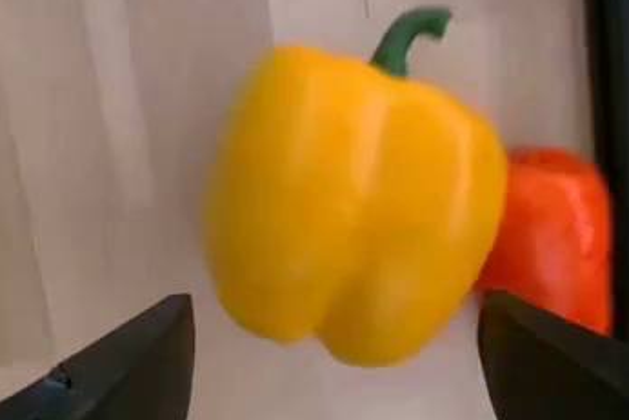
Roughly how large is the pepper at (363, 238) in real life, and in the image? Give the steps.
True size ≈ 7.7 cm
Edges: (310, 47), (398, 362)
Apparent size = √((398 − 310)² + (362 − 47)²) = 327 px
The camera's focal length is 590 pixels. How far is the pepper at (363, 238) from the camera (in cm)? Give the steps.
Distance = focal length × true size ÷ apparent size = 590 × 7.7 ÷ 327 = 13.9 cm
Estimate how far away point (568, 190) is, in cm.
16.0
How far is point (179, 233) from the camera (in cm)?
20.2
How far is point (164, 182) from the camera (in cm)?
20.0
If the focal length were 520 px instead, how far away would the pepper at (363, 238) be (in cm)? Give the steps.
Distance = focal length × true size ÷ apparent size = 520 × 7.7 ÷ 327 = 12.2 cm
